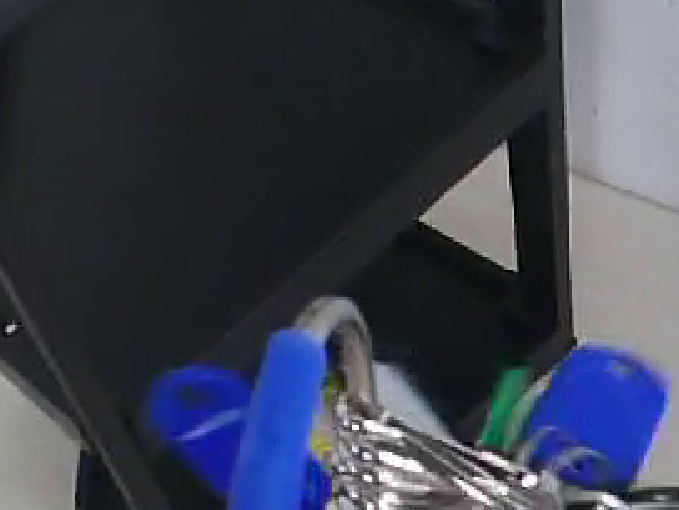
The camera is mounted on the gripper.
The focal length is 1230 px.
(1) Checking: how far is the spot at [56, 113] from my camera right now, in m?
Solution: about 0.485 metres
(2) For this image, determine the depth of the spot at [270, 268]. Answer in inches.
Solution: about 15.8 inches
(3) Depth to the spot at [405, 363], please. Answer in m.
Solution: about 0.585 metres
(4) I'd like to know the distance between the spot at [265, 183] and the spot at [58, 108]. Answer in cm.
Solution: about 10.7 centimetres
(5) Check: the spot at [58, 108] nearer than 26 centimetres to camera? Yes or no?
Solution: no
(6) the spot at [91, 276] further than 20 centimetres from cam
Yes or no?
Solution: yes
